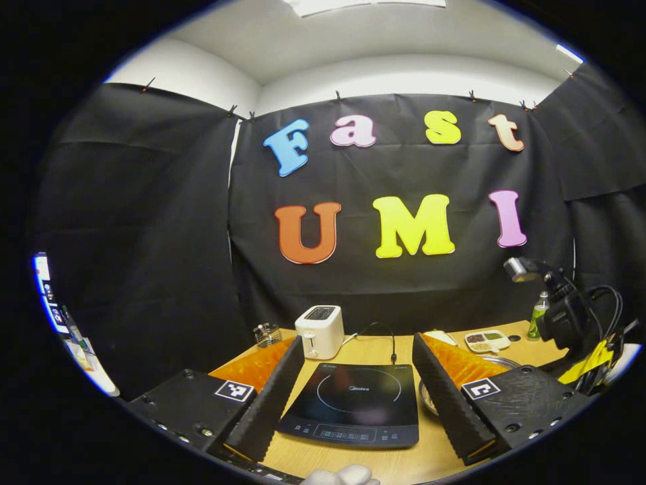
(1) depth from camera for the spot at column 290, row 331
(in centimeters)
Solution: Its depth is about 86.0 cm.
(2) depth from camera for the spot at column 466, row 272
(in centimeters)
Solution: Its depth is about 72.1 cm.
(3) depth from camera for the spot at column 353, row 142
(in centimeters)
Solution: Its depth is about 90.5 cm.
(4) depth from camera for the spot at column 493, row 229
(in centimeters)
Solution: Its depth is about 68.3 cm.
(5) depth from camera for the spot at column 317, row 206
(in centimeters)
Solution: Its depth is about 93.3 cm.
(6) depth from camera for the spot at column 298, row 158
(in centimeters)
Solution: Its depth is about 96.8 cm.
